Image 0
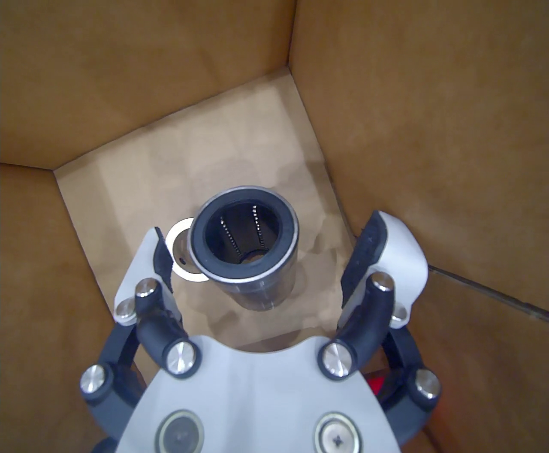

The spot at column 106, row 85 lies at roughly 4.6 inches from the camera.
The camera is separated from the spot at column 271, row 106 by 6.1 inches.
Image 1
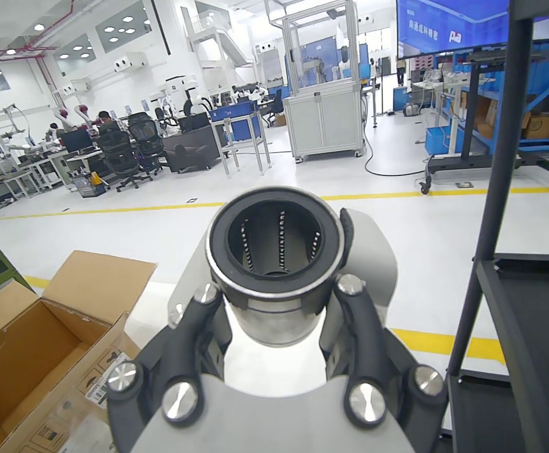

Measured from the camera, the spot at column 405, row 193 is 82.7 inches away.
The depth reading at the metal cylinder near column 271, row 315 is 3.5 inches.
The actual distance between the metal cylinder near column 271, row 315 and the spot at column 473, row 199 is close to 91.3 inches.
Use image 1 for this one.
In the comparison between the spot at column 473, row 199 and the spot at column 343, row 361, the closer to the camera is the spot at column 343, row 361.
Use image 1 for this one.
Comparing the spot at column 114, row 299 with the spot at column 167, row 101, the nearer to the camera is the spot at column 114, row 299.
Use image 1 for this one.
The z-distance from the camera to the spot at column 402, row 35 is 66.2 inches.
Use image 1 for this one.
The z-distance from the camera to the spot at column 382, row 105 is 185.0 inches.
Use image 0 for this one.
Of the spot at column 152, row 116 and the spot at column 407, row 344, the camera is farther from the spot at column 152, row 116.
